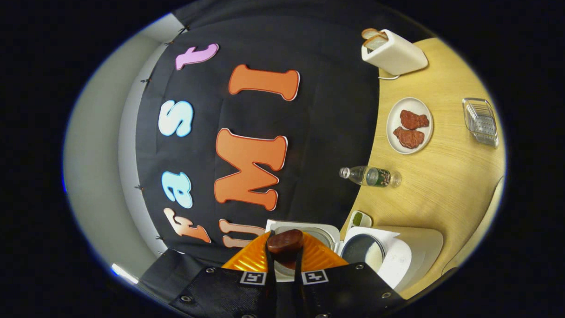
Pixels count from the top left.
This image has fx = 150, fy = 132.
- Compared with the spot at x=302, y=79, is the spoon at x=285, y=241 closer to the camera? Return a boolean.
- true
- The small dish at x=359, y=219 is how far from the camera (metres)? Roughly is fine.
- 0.56 metres
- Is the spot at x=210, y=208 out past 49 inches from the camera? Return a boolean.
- false
